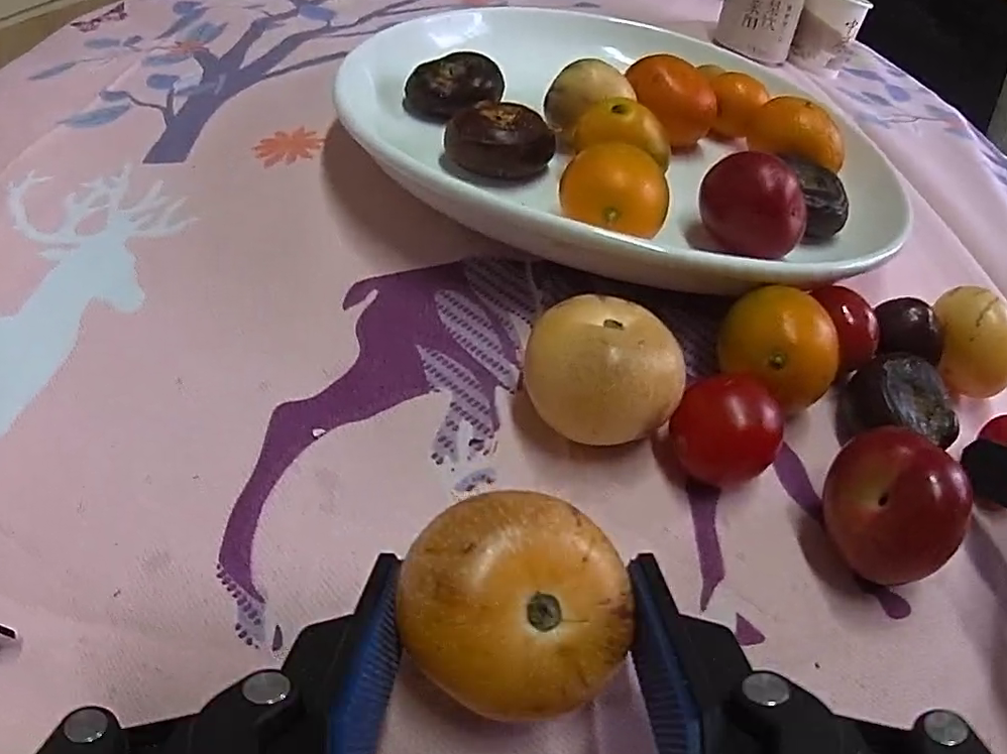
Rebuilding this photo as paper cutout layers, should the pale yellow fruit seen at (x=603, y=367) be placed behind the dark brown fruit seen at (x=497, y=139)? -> no
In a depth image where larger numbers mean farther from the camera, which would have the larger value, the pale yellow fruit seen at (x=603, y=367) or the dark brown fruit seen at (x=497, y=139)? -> the dark brown fruit
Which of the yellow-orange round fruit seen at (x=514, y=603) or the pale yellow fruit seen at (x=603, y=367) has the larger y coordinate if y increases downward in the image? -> the yellow-orange round fruit
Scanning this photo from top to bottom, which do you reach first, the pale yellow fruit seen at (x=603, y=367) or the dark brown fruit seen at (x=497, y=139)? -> the dark brown fruit
